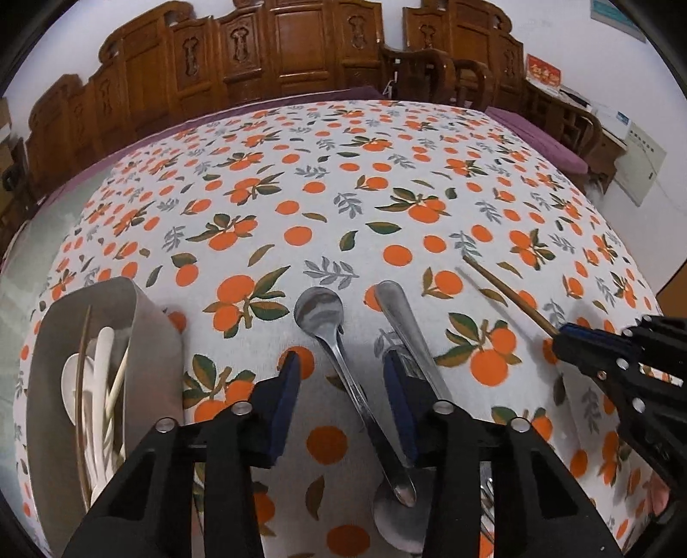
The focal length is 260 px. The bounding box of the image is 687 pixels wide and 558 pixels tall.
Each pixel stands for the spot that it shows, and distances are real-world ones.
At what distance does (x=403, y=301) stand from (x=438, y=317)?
25mm

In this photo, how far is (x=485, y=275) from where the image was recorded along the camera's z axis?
0.568 feet

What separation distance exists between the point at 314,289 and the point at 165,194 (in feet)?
0.816

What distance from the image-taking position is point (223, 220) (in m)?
0.219

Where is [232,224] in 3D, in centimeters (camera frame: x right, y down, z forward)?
(-9.9, -6.0, 21.5)

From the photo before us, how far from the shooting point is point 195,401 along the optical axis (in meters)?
0.130

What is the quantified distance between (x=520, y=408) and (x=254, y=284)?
0.641 ft

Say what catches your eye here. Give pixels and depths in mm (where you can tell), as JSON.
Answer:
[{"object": "white appliance", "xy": [644, 159]}, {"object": "plain white wall", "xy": [547, 32]}, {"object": "red card", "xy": [542, 74]}, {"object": "table", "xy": [386, 141], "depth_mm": 310}]

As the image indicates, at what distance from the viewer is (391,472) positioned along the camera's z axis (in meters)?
0.109

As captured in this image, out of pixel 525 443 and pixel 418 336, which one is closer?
pixel 525 443

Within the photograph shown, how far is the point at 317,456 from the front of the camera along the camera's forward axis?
11.7cm

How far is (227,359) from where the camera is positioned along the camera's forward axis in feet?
0.480

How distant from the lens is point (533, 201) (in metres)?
0.247

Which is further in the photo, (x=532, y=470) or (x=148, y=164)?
(x=148, y=164)

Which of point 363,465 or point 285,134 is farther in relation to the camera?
point 285,134

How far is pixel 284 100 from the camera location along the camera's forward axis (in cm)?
80.2

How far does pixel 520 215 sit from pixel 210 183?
346 mm

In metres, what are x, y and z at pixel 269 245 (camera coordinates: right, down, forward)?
(-0.058, -0.036, 0.198)
